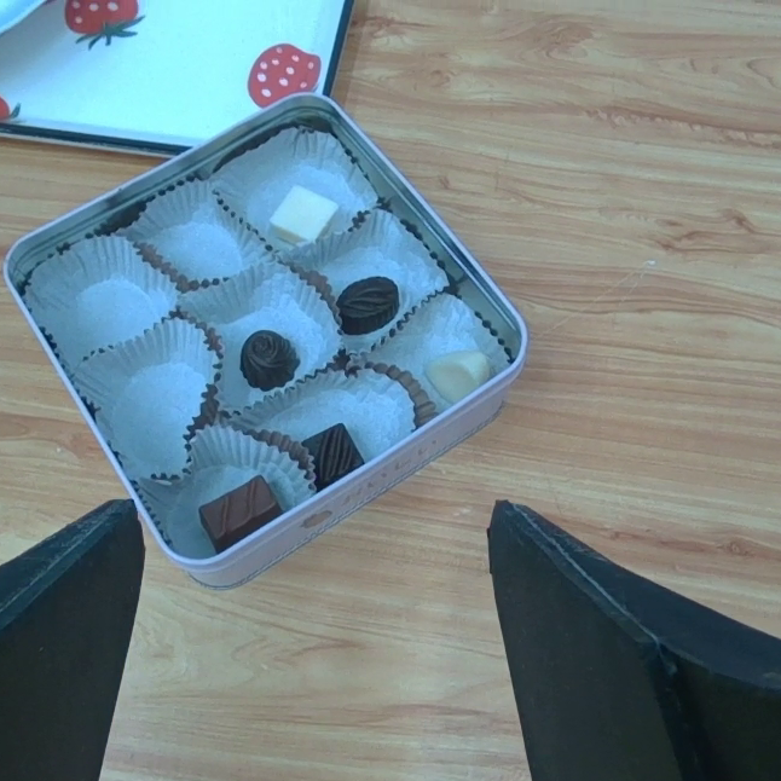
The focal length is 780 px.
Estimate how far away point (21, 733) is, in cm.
9.3
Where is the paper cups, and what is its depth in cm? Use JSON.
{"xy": [162, 385], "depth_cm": 37.9}
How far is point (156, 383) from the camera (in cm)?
37.9
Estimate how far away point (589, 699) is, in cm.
9.1
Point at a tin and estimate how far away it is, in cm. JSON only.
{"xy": [371, 476], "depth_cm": 33.2}
